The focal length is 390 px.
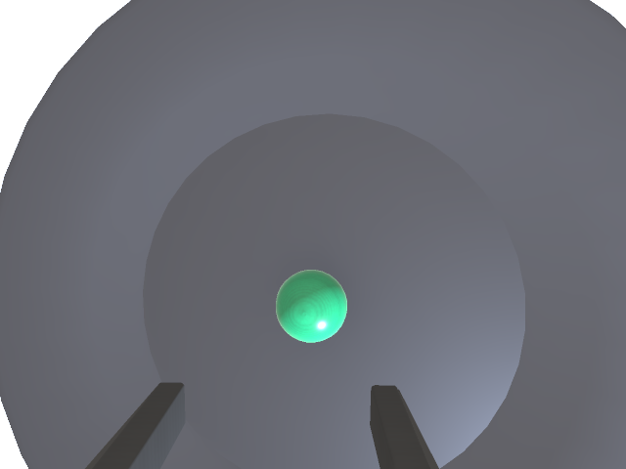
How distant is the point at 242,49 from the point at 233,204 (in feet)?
0.188

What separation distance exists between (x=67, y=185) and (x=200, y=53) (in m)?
0.073

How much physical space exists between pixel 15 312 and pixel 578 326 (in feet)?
0.680

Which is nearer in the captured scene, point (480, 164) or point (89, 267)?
point (480, 164)

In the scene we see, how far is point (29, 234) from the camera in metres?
0.154

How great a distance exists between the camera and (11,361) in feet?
0.509

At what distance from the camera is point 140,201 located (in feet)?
0.523

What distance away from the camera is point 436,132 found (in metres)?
0.140

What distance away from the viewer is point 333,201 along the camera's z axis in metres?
0.149

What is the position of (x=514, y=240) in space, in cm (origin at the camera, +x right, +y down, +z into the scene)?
(7.1, 0.2, 13.8)

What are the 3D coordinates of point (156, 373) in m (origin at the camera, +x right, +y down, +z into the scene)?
(-0.065, 0.058, 0.164)

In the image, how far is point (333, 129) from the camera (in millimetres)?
148

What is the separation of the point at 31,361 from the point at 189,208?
0.285ft

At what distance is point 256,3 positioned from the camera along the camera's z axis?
0.137m

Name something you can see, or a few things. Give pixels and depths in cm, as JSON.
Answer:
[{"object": "ball", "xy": [311, 306], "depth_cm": 12.7}, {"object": "plate", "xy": [347, 180], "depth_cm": 14.8}]

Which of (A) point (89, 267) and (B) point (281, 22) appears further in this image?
(A) point (89, 267)

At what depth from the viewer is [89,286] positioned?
16.1 cm
